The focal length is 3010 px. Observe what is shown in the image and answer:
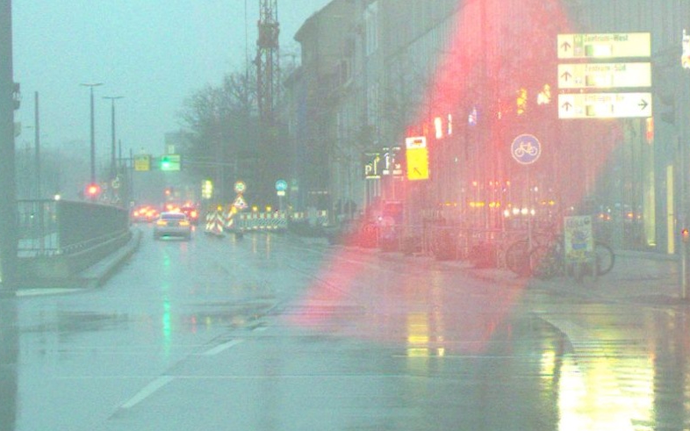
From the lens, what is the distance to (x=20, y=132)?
45.7 meters

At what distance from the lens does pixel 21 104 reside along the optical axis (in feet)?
150

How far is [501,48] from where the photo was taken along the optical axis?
56890 millimetres

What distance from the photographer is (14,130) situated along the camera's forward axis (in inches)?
1798

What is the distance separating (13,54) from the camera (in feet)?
150

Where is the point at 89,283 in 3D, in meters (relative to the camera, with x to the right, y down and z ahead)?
(-4.23, 1.13, 49.90)

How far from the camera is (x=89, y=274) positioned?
51908mm

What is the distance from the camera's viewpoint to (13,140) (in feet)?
150

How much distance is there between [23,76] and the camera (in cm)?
4571

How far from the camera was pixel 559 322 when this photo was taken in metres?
56.9
